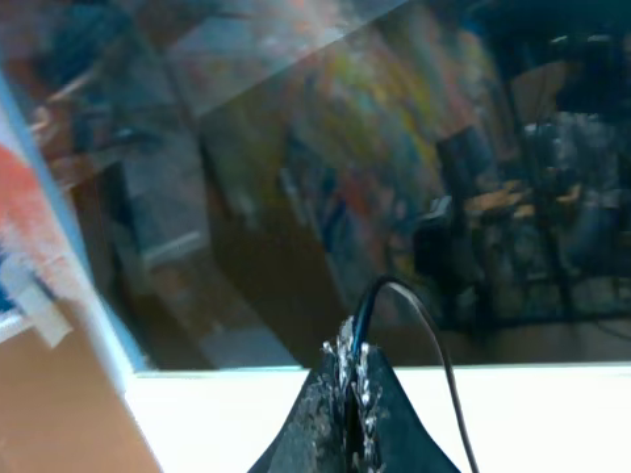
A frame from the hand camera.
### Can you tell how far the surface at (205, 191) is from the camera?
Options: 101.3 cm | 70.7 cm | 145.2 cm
70.7 cm

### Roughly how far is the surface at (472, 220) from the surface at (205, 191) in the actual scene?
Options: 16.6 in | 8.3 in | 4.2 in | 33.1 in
16.6 in

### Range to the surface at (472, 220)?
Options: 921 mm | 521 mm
521 mm

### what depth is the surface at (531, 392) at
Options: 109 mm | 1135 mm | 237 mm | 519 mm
519 mm

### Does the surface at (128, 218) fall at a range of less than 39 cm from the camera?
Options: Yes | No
No

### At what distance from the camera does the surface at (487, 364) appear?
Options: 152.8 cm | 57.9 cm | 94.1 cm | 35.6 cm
57.9 cm

